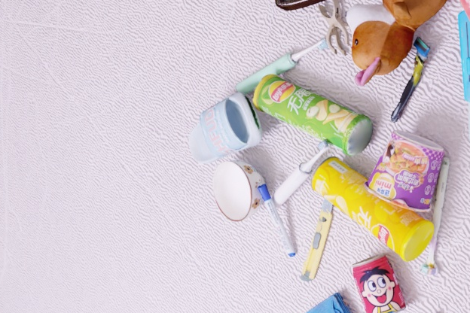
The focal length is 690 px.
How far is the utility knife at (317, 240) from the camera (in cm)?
122.5
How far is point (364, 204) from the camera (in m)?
1.07
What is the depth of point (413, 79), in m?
1.07
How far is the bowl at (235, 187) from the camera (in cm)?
128.8
